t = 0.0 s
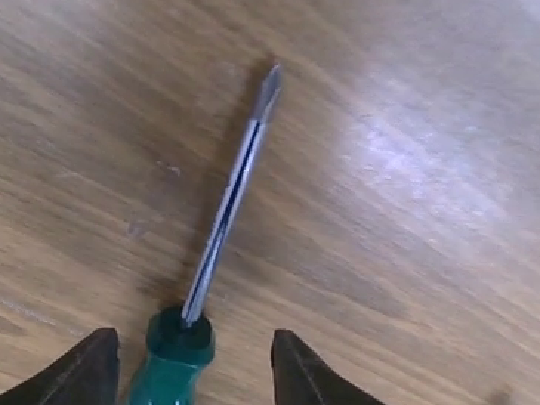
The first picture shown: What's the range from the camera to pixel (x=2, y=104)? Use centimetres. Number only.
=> 12.8
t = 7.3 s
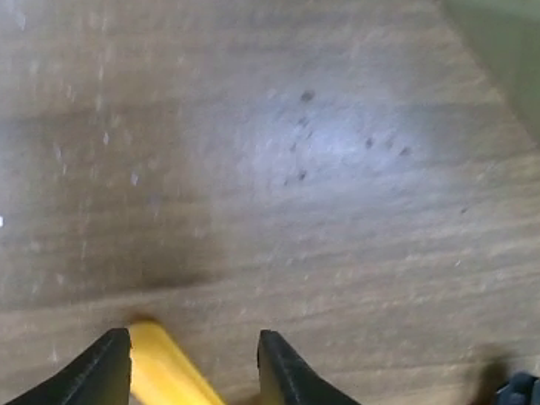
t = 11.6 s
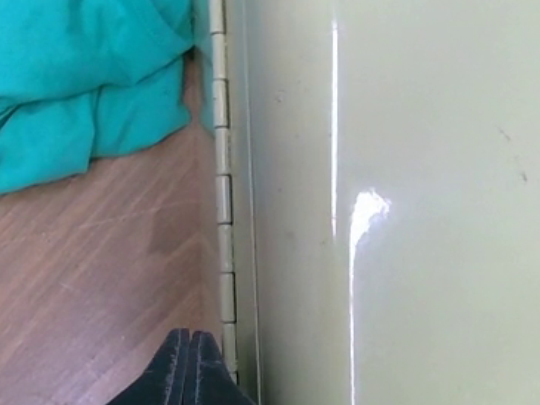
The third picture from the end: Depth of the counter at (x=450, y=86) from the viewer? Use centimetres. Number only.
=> 12.7
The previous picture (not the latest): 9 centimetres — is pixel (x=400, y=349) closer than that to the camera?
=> no
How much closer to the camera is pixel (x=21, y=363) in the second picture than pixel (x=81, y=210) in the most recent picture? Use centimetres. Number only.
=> 14.9
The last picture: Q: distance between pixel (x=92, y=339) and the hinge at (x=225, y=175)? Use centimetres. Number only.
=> 19.0
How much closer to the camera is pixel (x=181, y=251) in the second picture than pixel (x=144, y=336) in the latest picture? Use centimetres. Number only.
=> 14.3
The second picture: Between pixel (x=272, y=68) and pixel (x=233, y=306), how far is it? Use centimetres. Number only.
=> 6.9
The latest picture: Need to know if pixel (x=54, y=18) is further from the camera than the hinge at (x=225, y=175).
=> yes
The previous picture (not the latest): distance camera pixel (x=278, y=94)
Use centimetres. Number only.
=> 14.9
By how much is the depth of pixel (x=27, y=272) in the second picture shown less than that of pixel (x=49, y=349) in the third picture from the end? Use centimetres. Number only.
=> 2.4
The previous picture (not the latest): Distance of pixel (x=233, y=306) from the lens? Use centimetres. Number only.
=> 17.2
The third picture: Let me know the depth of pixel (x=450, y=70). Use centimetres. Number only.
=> 13.2
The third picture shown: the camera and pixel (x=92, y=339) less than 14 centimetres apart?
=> no
